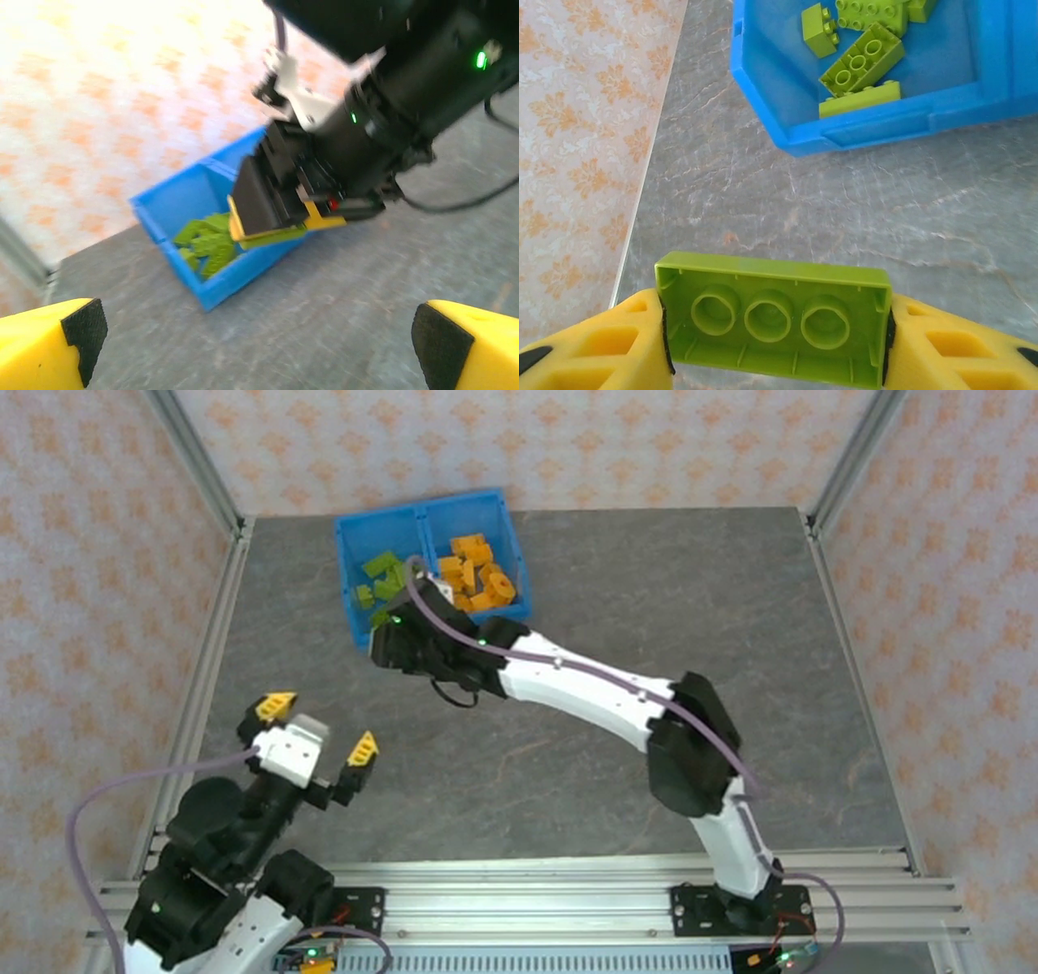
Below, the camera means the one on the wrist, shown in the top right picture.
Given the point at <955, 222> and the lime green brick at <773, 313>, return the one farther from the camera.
the point at <955, 222>
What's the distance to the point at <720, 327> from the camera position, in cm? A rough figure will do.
9 centimeters
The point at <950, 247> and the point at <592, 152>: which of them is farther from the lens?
the point at <592, 152>
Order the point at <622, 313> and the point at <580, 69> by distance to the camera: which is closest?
the point at <622, 313>
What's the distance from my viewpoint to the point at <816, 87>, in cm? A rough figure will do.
29 centimeters
